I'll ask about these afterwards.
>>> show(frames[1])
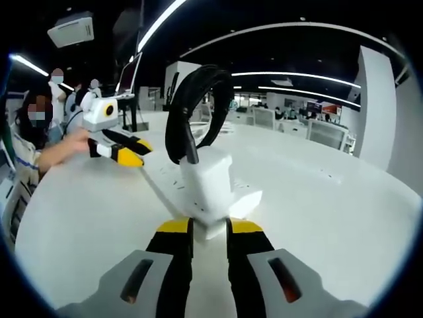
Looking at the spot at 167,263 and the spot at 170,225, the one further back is the spot at 170,225.
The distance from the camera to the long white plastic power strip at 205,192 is 0.104 metres.
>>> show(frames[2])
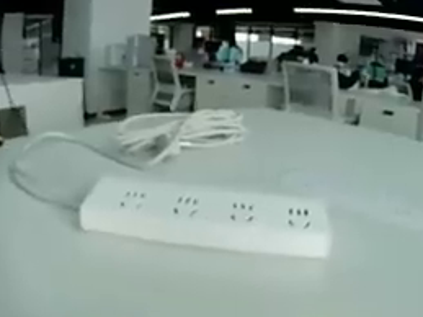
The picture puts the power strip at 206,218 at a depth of 0.263 metres.
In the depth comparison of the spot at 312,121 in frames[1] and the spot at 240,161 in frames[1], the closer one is the spot at 240,161 in frames[1].
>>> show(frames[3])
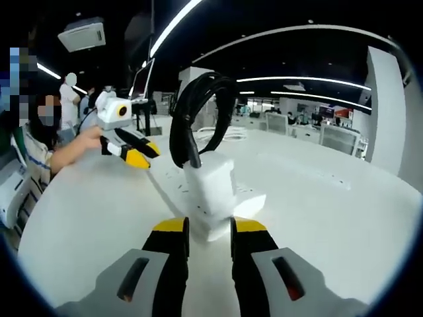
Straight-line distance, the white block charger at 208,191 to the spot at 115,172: 0.238 metres.
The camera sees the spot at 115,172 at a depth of 0.239 metres.
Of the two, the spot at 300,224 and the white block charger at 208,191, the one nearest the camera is the white block charger at 208,191.
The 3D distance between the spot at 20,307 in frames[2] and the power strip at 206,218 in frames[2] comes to 0.152 metres.
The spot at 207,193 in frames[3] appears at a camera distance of 0.105 metres.
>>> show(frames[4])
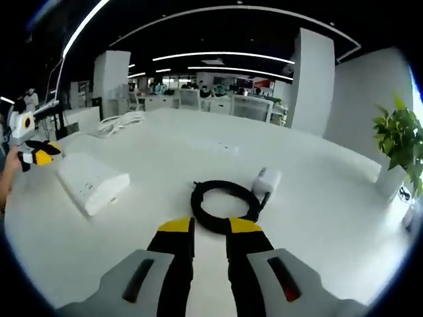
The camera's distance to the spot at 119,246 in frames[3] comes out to 0.091 metres.
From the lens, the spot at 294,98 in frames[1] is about 3.846 metres away.
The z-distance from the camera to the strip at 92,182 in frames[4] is 0.140 metres.
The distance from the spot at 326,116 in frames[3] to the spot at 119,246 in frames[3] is 4.989 metres.
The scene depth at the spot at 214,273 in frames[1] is 0.082 metres.
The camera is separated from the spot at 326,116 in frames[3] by 3.106 metres.
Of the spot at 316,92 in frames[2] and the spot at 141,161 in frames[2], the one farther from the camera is the spot at 316,92 in frames[2].
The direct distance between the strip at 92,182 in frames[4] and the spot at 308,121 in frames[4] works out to 2.674 metres.
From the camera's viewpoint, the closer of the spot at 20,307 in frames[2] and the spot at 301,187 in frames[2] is the spot at 20,307 in frames[2].
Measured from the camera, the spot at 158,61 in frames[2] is 3.191 metres away.
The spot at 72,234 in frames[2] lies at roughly 0.265 metres from the camera.
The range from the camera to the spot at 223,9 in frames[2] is 4.533 metres.
